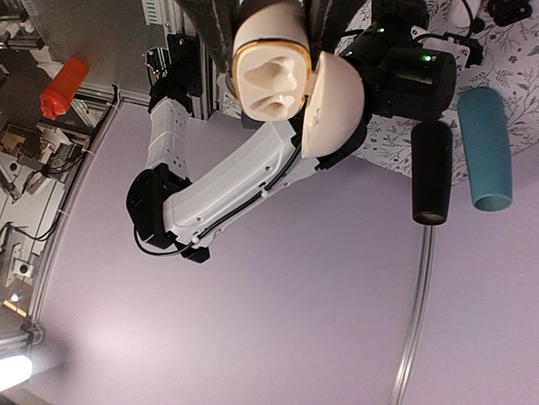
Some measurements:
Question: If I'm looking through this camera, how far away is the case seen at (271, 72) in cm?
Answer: 7.2 cm.

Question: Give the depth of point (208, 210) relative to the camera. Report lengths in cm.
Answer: 29.8 cm.

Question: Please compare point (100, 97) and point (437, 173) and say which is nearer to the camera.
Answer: Point (437, 173).

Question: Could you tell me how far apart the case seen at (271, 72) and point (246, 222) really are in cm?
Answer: 66.1 cm.

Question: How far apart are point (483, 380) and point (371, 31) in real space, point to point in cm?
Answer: 68.3 cm.

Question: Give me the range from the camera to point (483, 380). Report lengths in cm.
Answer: 42.2 cm.

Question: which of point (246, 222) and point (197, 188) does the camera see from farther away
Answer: Point (246, 222).

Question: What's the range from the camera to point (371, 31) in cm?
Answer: 26.4 cm.

